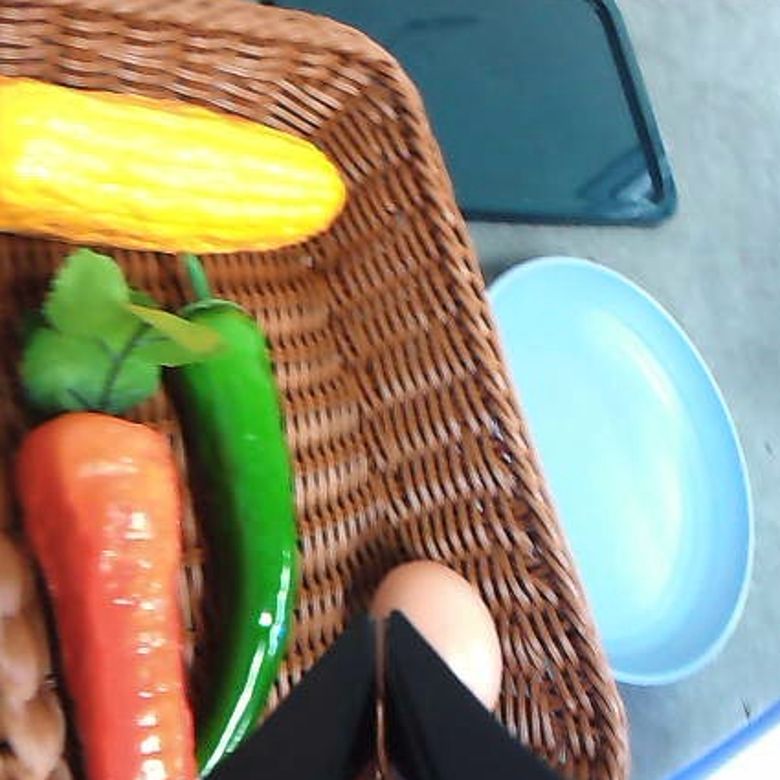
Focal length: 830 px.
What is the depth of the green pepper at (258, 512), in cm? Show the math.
True size ~ 3.2 cm
Edge pixels: (198, 517), (295, 510)
Size in pixels = sqrt((295 - 198)**2 + (517 - 510)**2) = 97 px
Distance from the camera = focal length * true size / size in pixels = 830 * 3.2 / 97 = 27.4 cm
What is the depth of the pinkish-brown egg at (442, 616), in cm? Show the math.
True size ~ 4.9 cm
Edge pixels: (389, 573), (502, 664)
Size in pixels = sqrt((502 - 389)**2 + (664 - 573)**2) = 145 px
Distance from the camera = focal length * true size / size in pixels = 830 * 4.9 / 145 = 28.0 cm
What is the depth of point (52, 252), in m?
0.27
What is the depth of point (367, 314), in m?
0.32
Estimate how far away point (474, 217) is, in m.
0.41
